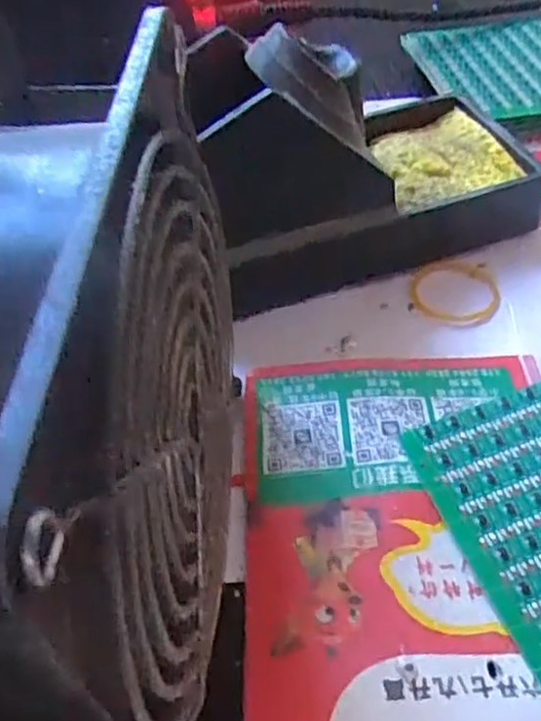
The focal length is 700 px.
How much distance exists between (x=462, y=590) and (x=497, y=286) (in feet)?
0.395

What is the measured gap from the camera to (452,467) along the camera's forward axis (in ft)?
0.638

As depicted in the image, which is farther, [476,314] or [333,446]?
[476,314]

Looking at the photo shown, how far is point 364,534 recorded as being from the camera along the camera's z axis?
0.616ft

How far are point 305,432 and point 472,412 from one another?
0.164 ft

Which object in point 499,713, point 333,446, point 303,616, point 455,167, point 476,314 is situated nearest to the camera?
point 499,713

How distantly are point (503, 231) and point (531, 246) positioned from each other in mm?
13

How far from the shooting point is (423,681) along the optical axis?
159mm

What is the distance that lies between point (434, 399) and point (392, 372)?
0.054 ft

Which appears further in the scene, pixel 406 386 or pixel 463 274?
pixel 463 274

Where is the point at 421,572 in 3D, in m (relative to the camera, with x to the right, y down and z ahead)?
(0.039, 0.055, 0.178)

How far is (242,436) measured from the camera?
210 millimetres

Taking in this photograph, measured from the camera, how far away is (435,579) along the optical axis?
178 mm

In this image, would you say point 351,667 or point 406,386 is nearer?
point 351,667

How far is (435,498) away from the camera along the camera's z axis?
0.190 meters

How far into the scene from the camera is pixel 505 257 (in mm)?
264

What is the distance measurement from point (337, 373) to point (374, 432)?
0.083ft

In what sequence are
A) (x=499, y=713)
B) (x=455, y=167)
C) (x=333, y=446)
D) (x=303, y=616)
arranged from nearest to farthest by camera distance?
(x=499, y=713) → (x=303, y=616) → (x=333, y=446) → (x=455, y=167)

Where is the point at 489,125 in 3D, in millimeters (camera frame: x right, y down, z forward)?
(89, -95, 281)

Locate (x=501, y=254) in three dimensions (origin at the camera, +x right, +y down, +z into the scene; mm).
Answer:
(88, -40, 265)

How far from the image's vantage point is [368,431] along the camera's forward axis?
208mm

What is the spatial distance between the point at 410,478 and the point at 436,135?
0.161 m

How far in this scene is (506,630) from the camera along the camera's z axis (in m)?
0.167
